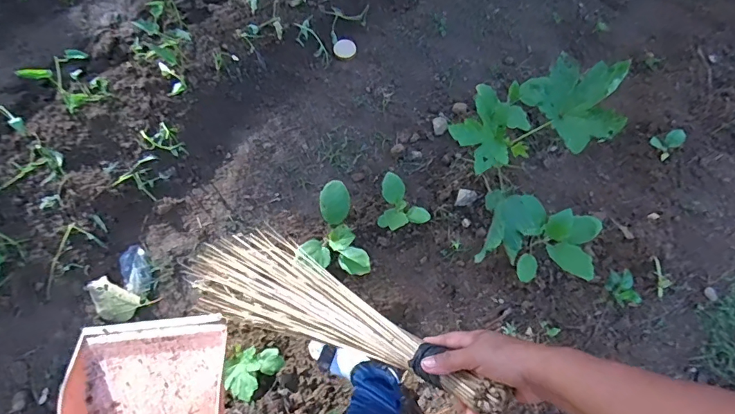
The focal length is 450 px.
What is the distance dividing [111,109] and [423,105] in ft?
3.02

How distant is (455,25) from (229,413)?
1335mm

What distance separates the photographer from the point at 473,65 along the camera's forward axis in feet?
4.80

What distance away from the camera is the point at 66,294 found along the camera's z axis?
118.9 cm

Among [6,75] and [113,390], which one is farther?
[6,75]

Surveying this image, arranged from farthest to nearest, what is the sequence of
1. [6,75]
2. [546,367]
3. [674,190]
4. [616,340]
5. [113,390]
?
[6,75]
[674,190]
[616,340]
[113,390]
[546,367]

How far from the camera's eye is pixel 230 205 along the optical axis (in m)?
1.29

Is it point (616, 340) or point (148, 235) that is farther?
point (148, 235)

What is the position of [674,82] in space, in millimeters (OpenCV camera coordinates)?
(929, -378, 1360)

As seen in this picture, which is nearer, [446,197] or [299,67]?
[446,197]

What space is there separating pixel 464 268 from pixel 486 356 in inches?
30.69

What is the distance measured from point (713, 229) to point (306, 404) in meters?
1.18

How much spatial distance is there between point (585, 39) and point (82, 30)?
1.65 m

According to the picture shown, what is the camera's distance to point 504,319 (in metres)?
1.14

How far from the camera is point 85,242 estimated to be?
3.964 feet

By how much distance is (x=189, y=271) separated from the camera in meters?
1.23

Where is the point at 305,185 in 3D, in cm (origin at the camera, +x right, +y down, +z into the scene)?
(-18.0, -6.1, 130.8)

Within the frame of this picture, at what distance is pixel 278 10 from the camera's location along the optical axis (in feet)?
4.62

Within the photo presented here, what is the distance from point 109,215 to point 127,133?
0.24m

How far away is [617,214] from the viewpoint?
1.21m

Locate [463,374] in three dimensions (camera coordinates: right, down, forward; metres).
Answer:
(0.100, 0.175, 0.468)

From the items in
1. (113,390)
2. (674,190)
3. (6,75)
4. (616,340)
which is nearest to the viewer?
(113,390)

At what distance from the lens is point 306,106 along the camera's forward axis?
1386 millimetres
